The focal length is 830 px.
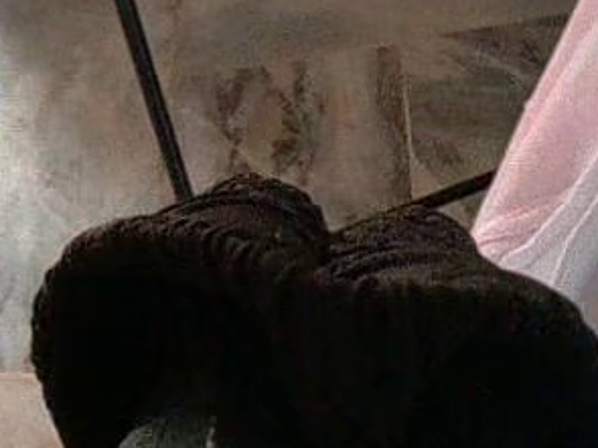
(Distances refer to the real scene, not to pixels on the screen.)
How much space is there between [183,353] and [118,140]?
0.897 metres

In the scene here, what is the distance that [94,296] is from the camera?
0.068 metres

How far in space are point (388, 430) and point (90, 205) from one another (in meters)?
0.855

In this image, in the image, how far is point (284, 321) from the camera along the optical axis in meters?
0.060

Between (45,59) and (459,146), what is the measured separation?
51.6 cm

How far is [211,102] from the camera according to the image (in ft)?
3.172

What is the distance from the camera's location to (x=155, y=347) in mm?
69

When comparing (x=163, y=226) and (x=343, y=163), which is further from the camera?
(x=343, y=163)

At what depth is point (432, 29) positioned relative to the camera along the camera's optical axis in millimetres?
1034

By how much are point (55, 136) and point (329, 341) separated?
0.933 metres

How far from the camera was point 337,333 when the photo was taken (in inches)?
2.37

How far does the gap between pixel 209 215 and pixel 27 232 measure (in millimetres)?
849

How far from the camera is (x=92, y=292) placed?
0.068m

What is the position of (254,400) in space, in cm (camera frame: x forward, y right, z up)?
(6.4, -0.4, -1.4)

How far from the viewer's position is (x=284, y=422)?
0.063 m

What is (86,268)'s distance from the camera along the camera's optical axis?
0.067 metres

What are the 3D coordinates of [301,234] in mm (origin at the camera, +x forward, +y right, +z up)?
(69, 0, -1)

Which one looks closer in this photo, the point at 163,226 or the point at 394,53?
the point at 163,226

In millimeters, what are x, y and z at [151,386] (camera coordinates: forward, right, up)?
(70, -13, -14)
